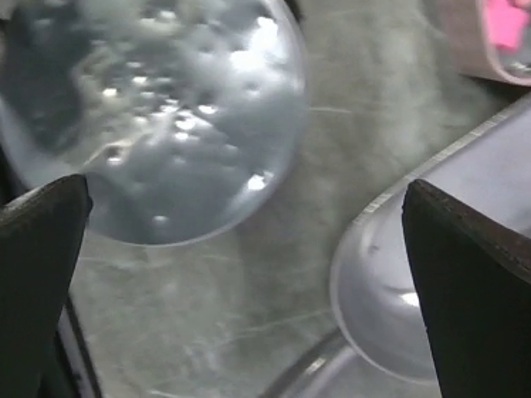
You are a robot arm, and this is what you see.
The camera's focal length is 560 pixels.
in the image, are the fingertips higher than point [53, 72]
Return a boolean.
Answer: false
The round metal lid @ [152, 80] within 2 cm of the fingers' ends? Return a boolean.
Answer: false
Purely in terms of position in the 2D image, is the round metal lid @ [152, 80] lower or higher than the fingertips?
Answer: higher
